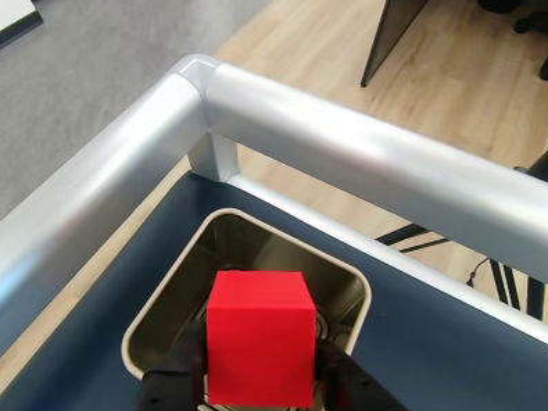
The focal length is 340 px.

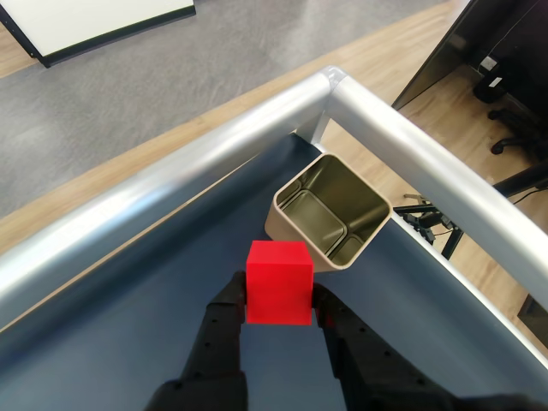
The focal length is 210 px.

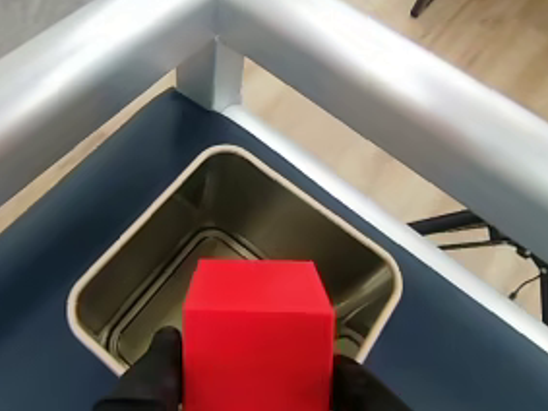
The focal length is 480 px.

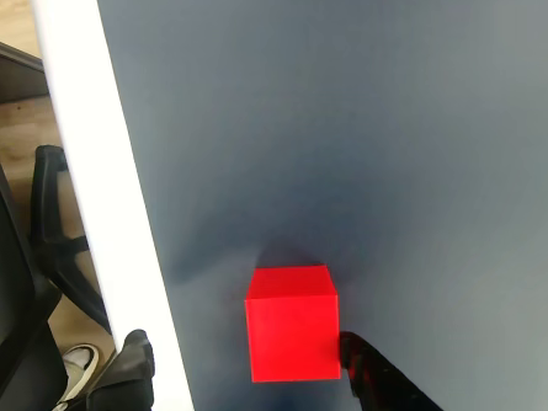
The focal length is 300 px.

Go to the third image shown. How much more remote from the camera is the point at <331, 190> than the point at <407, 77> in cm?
5

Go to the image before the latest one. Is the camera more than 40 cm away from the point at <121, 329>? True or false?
false

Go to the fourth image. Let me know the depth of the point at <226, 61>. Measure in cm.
12

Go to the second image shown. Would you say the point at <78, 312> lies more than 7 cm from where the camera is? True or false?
true

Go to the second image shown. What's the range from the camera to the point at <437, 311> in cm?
21

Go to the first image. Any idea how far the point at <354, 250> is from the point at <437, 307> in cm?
5

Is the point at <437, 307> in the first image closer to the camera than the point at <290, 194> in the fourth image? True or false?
false

